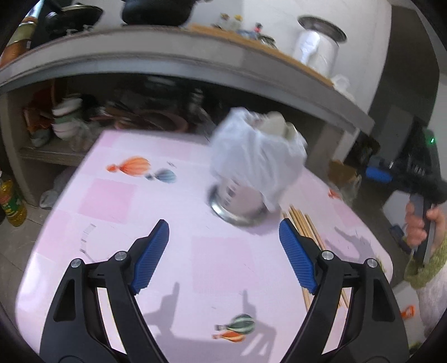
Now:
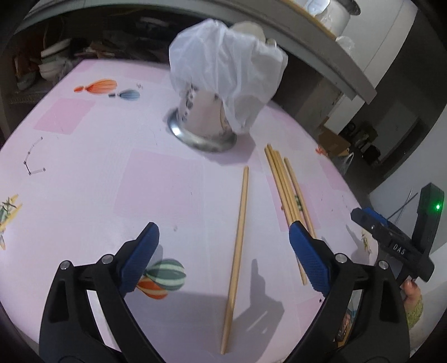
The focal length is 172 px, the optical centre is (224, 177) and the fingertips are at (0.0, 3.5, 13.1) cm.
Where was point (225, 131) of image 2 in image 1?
[260, 209]
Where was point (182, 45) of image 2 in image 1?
[225, 148]
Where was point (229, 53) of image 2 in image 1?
[266, 157]
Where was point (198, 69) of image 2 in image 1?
[240, 170]
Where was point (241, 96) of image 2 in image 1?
[277, 189]
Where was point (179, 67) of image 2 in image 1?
[224, 167]
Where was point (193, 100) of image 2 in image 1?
[235, 190]
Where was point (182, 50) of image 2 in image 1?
[225, 154]
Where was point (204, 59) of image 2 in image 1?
[245, 162]
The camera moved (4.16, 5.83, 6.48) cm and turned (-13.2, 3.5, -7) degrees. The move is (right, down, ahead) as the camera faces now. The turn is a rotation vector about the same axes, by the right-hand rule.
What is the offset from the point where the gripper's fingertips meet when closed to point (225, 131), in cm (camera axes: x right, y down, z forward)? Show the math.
Same point in image 1: (260, 209)
Lens distortion: small
With the camera's turn undone = (260, 209) rotated by (13.2, -3.5, 7) degrees = (247, 172)
Disparity in y = 172 - 131 = 41 px
Pixels from centre = 172 - 177 = -5 px
Depth = (focal length * move down - pixels from centre * move ahead) / disparity = (172 * 5.83 - (-5) * 6.48) / 41 = (1002.76 - (-32.4)) / 41 = 1035.16 / 41 = 25.2 cm
Right of the camera ~ 0.1 cm
Down from the camera ~ -6.9 cm
Offset = (right, down, depth) - fingertips = (0.1, -6.9, 25.2) - (0.0, 3.5, 13.1) = (0.1, -10.4, 12.1) cm
Is that point where the fingertips would close? no
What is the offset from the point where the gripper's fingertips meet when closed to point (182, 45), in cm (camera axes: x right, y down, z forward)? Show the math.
Same point in image 1: (225, 148)
Lens distortion: too large to triangulate
Depth by eye ~ 14.9 cm
Right of the camera ~ -4.8 cm
Down from the camera ~ -15.2 cm
Offset = (right, down, depth) - fingertips = (-4.8, -15.2, 14.9) - (0.0, 3.5, 13.1) = (-4.8, -18.7, 1.8) cm
Is that point where the fingertips would close? no
